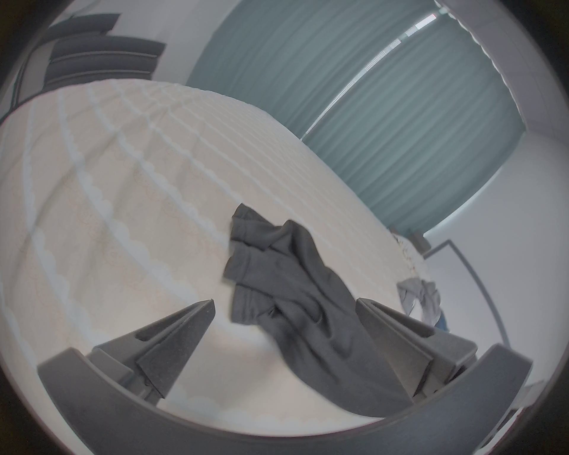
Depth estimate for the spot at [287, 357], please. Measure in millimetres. around 123 millimetres
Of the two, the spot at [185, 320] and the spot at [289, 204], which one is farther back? the spot at [289, 204]
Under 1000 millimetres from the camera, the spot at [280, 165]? yes
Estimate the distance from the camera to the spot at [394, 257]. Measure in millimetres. around 742 millimetres
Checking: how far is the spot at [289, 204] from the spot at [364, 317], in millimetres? around 266 millimetres
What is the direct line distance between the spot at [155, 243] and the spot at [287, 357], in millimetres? around 168 millimetres
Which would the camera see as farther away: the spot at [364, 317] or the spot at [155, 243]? the spot at [155, 243]
